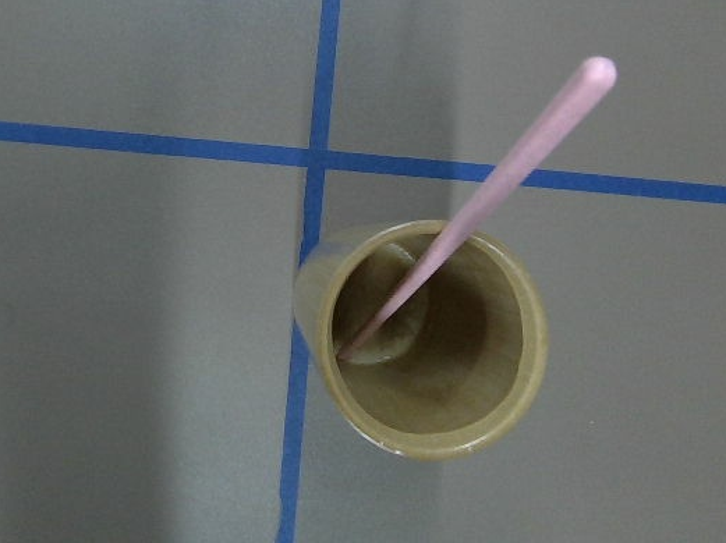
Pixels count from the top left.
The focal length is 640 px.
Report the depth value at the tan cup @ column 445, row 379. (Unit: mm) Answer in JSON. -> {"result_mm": 286}
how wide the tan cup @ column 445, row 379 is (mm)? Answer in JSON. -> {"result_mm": 82}
